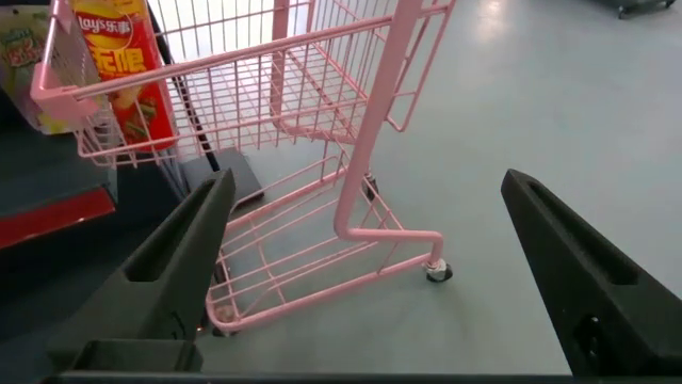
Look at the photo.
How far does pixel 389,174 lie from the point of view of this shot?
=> 1.281 meters
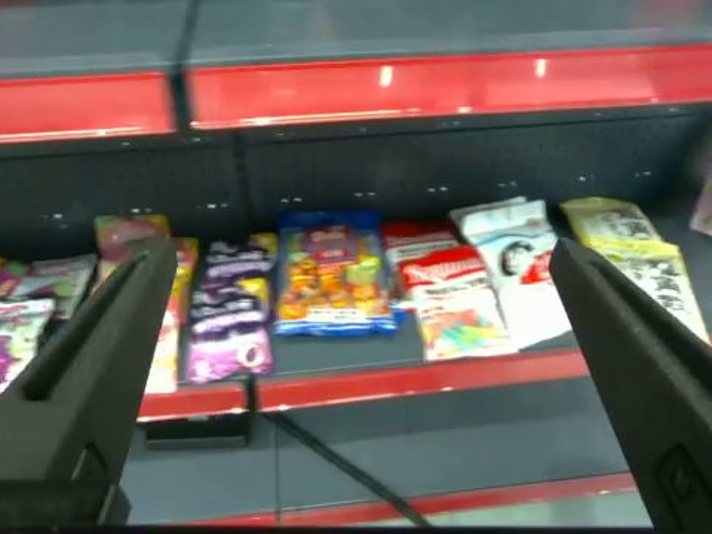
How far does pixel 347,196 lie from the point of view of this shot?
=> 0.791 meters
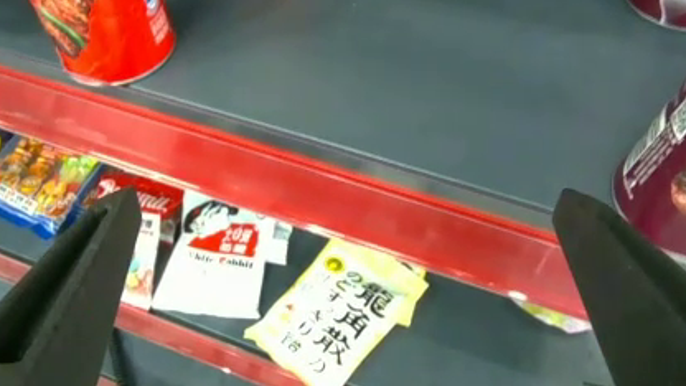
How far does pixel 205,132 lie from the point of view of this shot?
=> 0.282 meters
